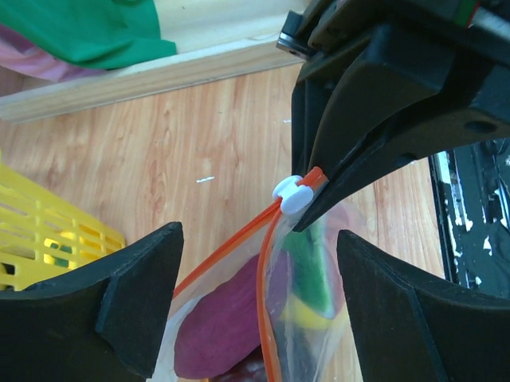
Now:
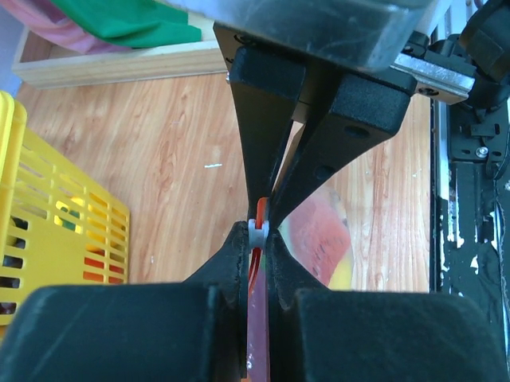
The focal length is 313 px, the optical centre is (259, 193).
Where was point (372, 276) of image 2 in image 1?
hidden
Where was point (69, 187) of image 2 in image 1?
[57, 221]
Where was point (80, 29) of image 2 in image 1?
[51, 57]
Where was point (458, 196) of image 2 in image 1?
[460, 178]
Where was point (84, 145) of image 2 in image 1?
[69, 175]
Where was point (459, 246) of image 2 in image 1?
[468, 229]
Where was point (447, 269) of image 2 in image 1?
[460, 254]
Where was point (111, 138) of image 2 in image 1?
[96, 164]
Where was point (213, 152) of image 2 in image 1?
[204, 165]
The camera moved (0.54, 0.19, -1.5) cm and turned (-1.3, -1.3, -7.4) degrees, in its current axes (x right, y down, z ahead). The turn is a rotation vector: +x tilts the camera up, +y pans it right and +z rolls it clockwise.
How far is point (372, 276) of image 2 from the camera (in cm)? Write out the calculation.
In image 1: hidden, so can't triangulate
Depth ≈ 37.4 cm
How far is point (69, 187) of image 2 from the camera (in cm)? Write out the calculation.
In image 1: (57, 221)
Lens distortion: small
With the camera's turn undone = (57, 221) rotated by (1.3, 1.3, 7.4) degrees = (66, 188)
Parallax in x = 66 - 69 = -3 px, too small to triangulate
Depth ≈ 31.3 cm
